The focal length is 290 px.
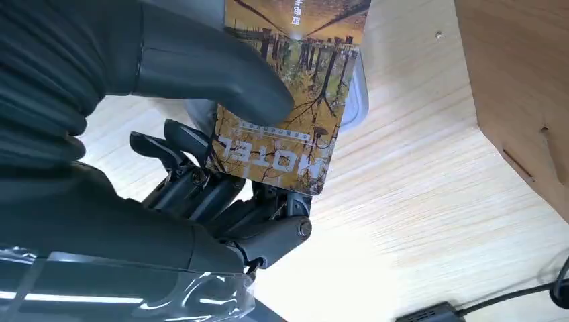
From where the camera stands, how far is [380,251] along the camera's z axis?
272mm

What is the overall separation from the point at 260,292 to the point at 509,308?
0.32 metres

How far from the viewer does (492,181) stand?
217mm

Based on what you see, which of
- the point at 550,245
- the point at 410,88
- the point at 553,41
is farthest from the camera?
the point at 550,245

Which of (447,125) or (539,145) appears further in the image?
(447,125)

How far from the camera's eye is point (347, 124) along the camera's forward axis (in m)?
0.17

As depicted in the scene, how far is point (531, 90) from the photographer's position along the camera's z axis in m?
0.11

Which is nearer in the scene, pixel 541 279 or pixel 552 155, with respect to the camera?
pixel 552 155

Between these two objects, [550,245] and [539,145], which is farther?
[550,245]

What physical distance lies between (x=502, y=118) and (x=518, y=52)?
0.05m

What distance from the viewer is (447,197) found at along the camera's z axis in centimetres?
22.7

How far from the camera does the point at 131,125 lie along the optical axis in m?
0.18

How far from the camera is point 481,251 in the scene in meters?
0.28

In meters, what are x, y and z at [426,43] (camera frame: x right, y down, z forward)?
(0.074, -0.063, 0.151)

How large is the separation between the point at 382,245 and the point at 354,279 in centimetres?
6.2

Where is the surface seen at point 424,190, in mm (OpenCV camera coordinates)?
(107, 21, 221)

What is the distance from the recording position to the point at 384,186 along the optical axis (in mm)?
217

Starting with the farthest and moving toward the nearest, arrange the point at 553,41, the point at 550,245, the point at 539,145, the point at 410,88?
1. the point at 550,245
2. the point at 410,88
3. the point at 539,145
4. the point at 553,41

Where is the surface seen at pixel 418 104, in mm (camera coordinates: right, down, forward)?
(80, -36, 173)

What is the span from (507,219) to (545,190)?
14.0 centimetres

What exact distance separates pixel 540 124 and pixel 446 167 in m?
0.10

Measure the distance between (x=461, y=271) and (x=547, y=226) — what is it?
0.287 ft

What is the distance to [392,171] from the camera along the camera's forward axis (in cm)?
20.7
